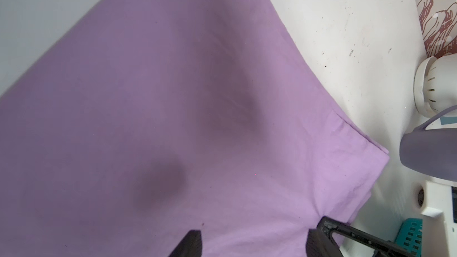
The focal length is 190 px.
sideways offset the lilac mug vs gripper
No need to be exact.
I'd say 29 cm right.
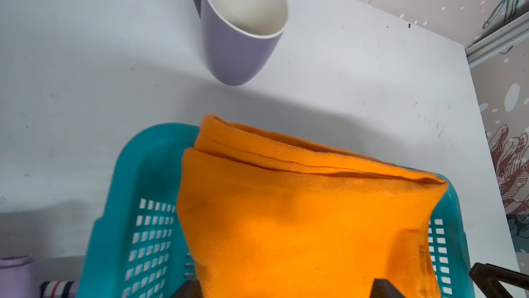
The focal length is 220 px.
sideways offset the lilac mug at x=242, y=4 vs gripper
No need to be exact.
I'd say 5 cm left.
